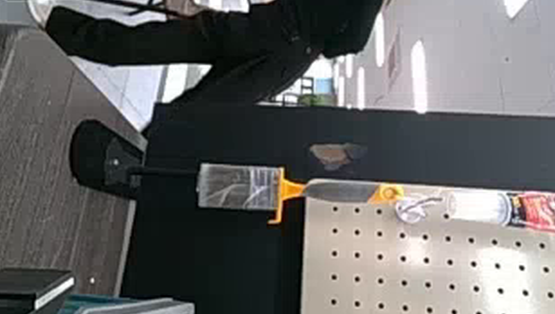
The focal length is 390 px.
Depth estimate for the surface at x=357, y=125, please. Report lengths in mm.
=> I'd say 615 mm.
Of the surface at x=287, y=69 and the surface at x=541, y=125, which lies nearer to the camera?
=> The surface at x=541, y=125 is nearer.
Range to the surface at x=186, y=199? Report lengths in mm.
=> I'd say 571 mm.
